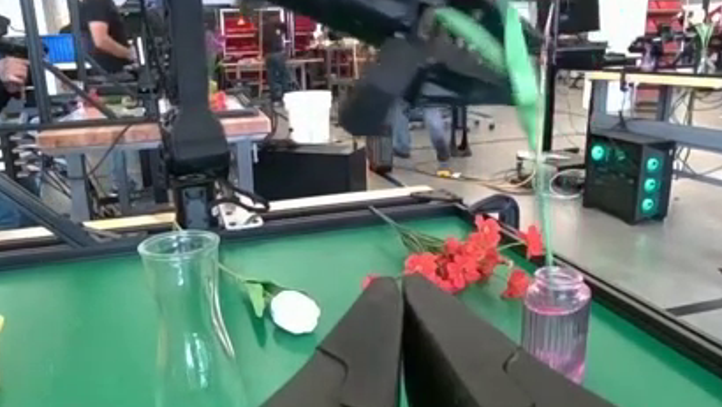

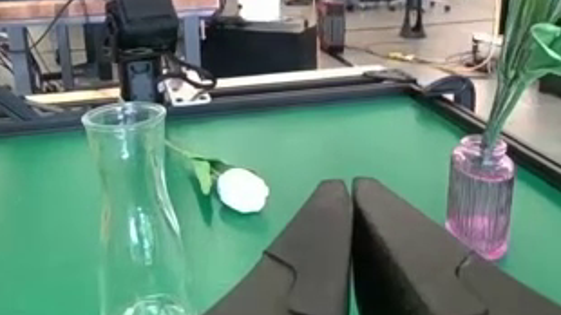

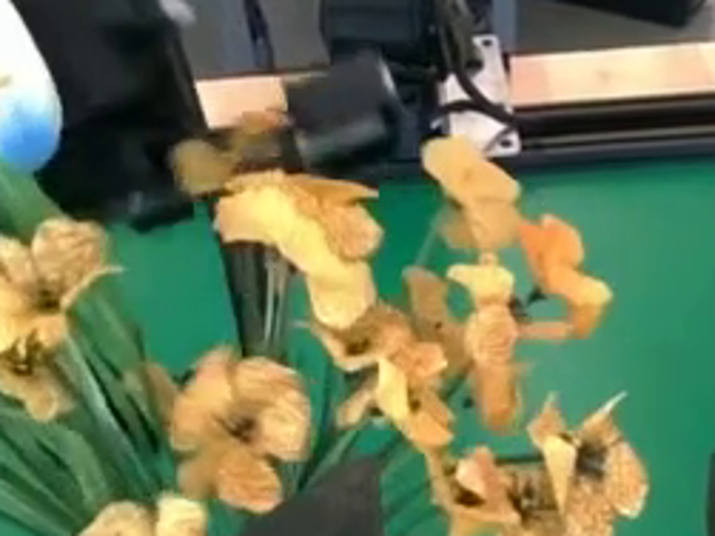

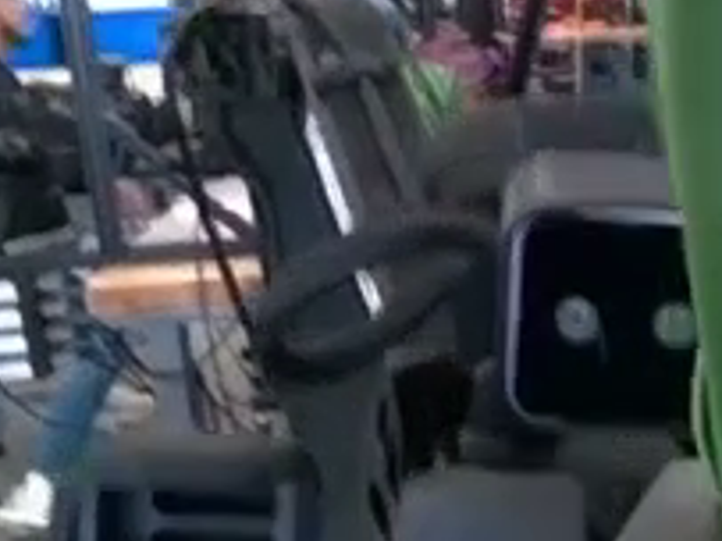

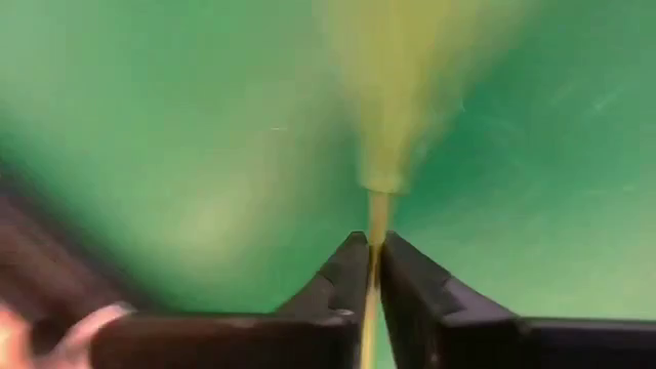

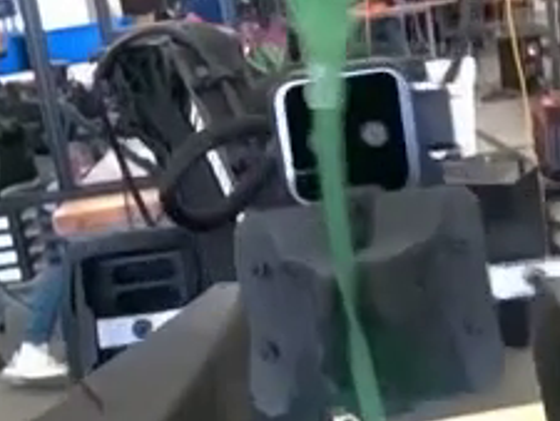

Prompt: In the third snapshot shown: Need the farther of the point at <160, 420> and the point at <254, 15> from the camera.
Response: It would be the point at <254, 15>.

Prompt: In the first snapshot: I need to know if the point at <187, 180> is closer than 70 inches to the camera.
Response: yes

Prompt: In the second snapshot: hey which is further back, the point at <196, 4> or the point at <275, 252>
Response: It would be the point at <196, 4>.

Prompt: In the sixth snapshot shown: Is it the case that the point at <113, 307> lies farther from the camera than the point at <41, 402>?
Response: no

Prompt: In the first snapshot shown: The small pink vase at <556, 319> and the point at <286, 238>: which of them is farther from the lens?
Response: The point at <286, 238> is the more distant one.

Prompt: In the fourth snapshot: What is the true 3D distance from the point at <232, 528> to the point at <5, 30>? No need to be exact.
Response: Looks like 104 inches.

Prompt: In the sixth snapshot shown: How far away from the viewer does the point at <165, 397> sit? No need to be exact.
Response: It's 3 inches away.

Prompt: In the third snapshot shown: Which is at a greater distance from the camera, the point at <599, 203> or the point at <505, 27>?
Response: The point at <505, 27> is further.

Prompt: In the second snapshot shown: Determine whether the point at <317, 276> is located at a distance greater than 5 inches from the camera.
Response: no

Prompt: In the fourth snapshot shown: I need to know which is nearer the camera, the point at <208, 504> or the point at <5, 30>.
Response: The point at <208, 504> is in front.

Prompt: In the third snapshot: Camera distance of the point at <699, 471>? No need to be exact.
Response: Roughly 19 inches.

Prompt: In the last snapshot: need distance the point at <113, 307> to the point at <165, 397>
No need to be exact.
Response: ~8 inches

